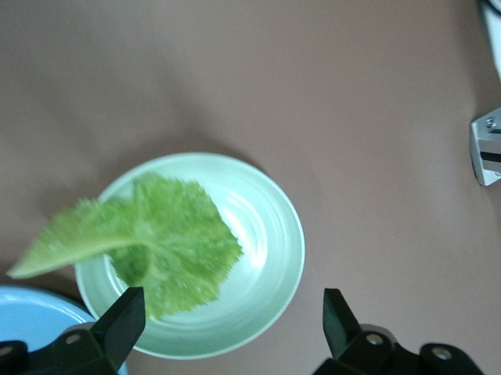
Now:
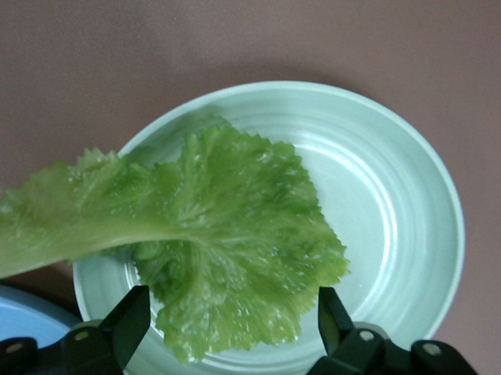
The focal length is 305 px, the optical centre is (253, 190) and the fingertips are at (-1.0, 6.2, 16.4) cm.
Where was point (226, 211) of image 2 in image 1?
[164, 225]
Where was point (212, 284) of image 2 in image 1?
[160, 268]
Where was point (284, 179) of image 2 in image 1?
[197, 204]
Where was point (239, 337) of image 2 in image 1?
[183, 303]
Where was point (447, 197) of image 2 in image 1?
[292, 214]
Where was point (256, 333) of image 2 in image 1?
[192, 298]
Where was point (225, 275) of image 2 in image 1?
[167, 262]
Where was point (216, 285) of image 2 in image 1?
[162, 269]
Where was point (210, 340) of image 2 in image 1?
[164, 307]
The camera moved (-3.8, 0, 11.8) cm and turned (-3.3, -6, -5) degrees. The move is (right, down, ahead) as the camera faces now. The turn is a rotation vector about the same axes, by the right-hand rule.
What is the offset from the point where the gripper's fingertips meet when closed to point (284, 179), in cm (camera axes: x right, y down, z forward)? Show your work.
In image 1: (197, 204)
Lens distortion: small
With the camera's turn undone = (197, 204) rotated by (3.3, 6, 5) degrees = (229, 183)
Parallax in x = 229 - 284 = -55 px
Pixels from centre = 229 - 253 = -24 px
Depth = (focal length * move right - pixels from centre * move ahead) / parallax = (305 * (-3.8) - (-24) * 11.8) / (-55) = (-1159 - (-283.2)) / (-55) = -875.8 / (-55) = 15.9 cm
Right of the camera = (x - centre x) * depth / focal length = (284 - 253) * 15.9 / 305 = 1.6 cm
Down from the camera = (y - centre y) * depth / focal length = (179 - 190) * 15.9 / 305 = -0.6 cm
From the fingertips = (right, down, depth) - fingertips = (1.6, -0.6, 15.9) - (-1.0, 6.2, 16.4) = (2.6, -6.8, -0.5) cm
Between the fingers? no
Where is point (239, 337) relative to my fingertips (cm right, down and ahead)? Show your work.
In image 1: (183, 303)
Lens distortion: small
With the camera's turn undone = (183, 303) rotated by (3.3, 6, 5) degrees = (208, 277)
Parallax in y = 277 - 337 = -60 px
Pixels from centre = 277 - 190 = 87 px
Depth = (focal length * move down - pixels from centre * move ahead) / parallax = (305 * 0 - 87 * 11.8) / (-60) = (0 - 1026.6) / (-60) = -1026.6 / (-60) = 17.1 cm
Right of the camera = (x - centre x) * depth / focal length = (239 - 253) * 17.1 / 305 = -0.8 cm
Down from the camera = (y - centre y) * depth / focal length = (337 - 190) * 17.1 / 305 = 8.2 cm
From the fingertips = (right, down, depth) - fingertips = (-0.8, 8.2, 17.1) - (-1.0, 6.2, 16.4) = (0.2, 2.0, 0.7) cm
Between the fingers? no
